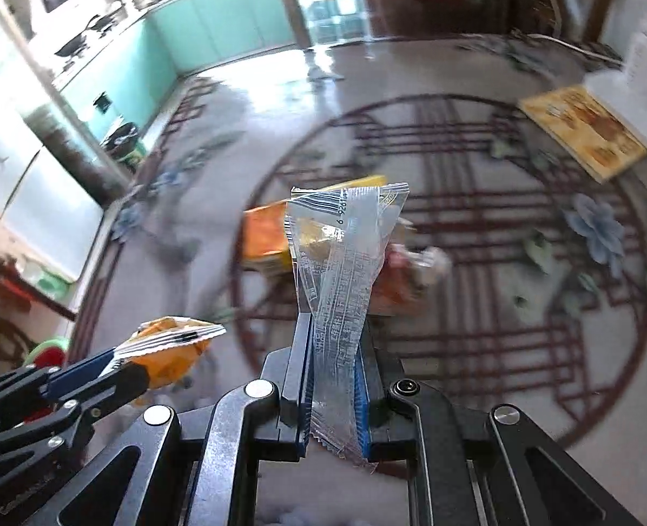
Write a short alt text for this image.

A black robotic gripper holds up a clear printed plastic packet above a glossy table with a round lattice pattern.

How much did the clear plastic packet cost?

The photo can't tell us that.

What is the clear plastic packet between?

The gripper's two jaws

need distance the surface at [414, 166] to the surface at [377, 247]

0.255 m.

Tell me how far into the scene the point at [497, 258] sits, measured from the camera.

0.261 m.

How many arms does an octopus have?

Eight

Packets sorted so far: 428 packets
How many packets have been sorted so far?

428 packets

